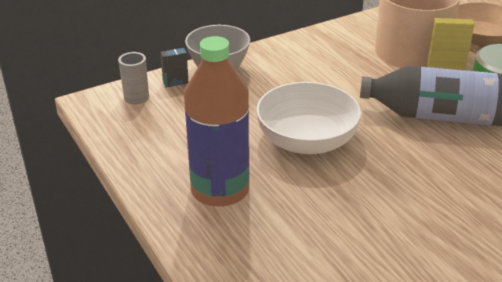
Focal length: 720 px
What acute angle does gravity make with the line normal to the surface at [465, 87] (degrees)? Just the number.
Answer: 37
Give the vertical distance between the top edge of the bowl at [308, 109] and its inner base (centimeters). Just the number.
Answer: 3.6
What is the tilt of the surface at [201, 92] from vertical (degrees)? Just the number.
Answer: 30
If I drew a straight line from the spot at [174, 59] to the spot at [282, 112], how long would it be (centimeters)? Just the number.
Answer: 17.5
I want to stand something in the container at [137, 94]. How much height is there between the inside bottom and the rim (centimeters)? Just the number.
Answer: 5.5
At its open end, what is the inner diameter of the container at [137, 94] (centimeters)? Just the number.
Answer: 3.1
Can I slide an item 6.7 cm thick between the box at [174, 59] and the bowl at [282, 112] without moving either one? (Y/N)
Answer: Y.
